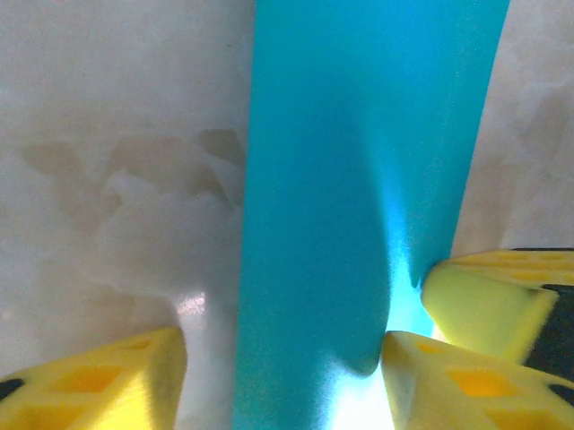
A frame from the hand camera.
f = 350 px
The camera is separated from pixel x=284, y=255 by 10.0 centimeters.
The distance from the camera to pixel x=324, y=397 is 12.3 centimeters.
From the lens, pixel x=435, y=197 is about 11.6 centimeters away.
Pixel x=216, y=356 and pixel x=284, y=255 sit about 3.7 centimeters from each other.
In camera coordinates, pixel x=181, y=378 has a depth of 9.2 centimeters.
